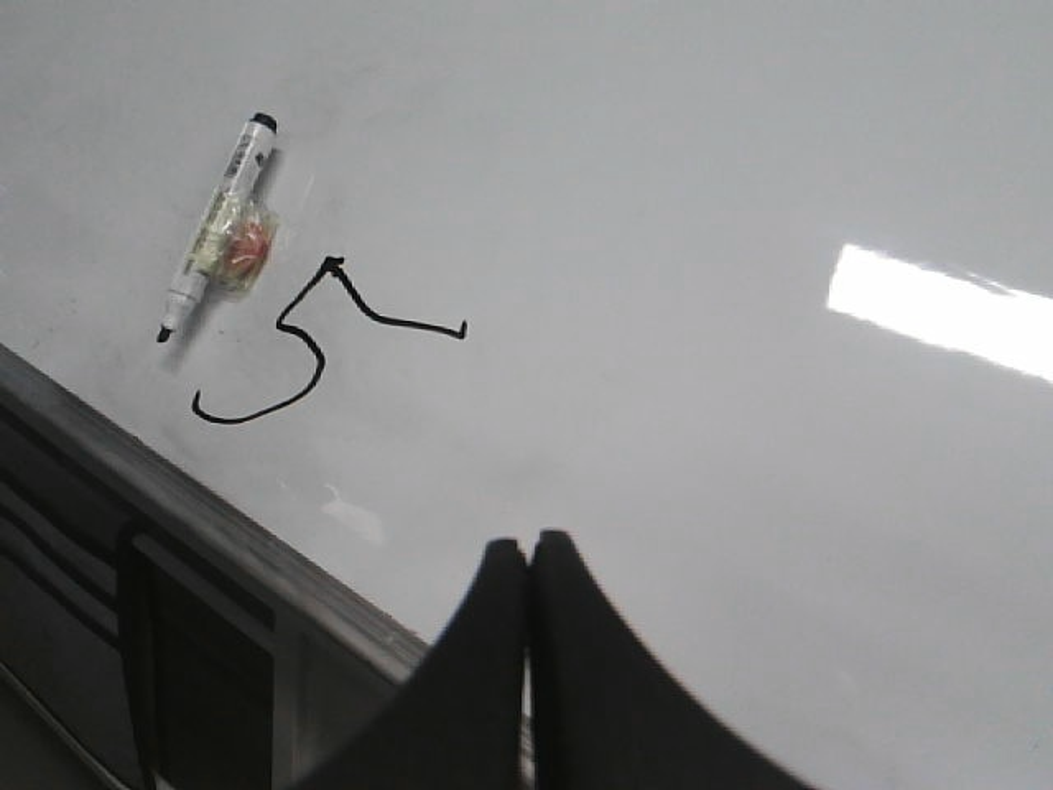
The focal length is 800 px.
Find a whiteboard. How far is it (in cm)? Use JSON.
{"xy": [807, 492], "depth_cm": 29.8}
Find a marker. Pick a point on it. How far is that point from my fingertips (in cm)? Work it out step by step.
Where the fingertips would meet: pixel (537, 596), depth ≈ 11.7 cm
Marker: pixel (254, 147), depth ≈ 42.8 cm
Forward = object depth - fingertip depth = 42.8 - 11.7 = 31.1 cm
Right of the fingertips ≈ -14.8 cm
Down from the fingertips ≈ -15.3 cm
Total distance = √(forward² + right² + down²) = √(31.1² + (-14.8)² + (-15.3)²) = 37.7 cm
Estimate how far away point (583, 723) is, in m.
0.070
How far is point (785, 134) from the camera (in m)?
0.348
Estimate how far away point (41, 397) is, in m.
0.429
